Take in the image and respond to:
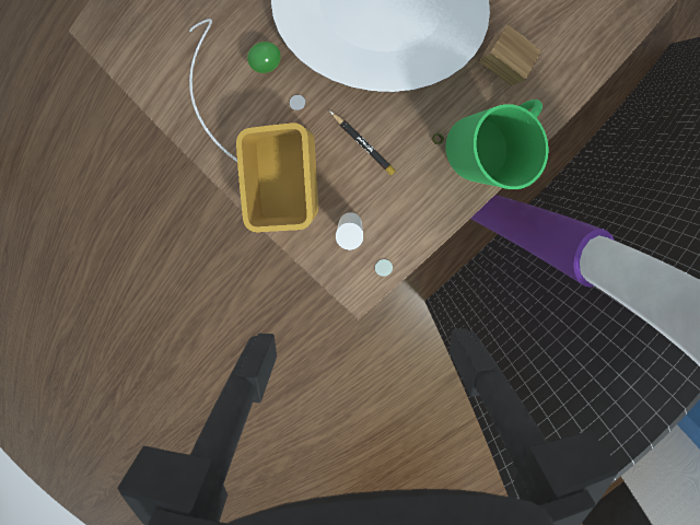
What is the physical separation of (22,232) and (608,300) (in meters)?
2.175

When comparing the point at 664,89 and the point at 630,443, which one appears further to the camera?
the point at 664,89

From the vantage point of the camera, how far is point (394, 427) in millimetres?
1306

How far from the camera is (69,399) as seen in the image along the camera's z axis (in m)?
1.366

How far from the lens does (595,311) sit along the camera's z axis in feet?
1.694

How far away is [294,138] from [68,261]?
1387mm

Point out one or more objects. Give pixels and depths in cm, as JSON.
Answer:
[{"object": "ball", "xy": [264, 57], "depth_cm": 31.8}, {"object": "mug", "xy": [500, 146], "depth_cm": 37.6}, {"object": "nut", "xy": [440, 136], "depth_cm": 37.5}, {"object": "cylinder", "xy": [349, 231], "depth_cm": 34.5}, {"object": "pencil", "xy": [364, 144], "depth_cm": 37.6}, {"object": "bin", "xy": [277, 177], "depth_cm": 39.4}]

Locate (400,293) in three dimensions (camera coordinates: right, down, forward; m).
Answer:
(0.172, 0.105, 1.119)

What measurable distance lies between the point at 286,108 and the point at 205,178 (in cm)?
75.9

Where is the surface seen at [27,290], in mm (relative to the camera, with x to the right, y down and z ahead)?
(-1672, 145, 1158)

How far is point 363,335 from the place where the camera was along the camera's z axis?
1169mm

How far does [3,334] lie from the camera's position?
4.140 ft

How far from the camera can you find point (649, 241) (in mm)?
489

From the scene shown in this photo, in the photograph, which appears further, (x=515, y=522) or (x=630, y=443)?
(x=630, y=443)

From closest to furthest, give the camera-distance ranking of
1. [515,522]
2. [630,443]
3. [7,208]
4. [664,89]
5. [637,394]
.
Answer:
[515,522], [630,443], [637,394], [664,89], [7,208]

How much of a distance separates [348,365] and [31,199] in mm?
1619

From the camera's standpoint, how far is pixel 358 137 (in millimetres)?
374

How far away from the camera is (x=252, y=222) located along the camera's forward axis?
1.185 feet
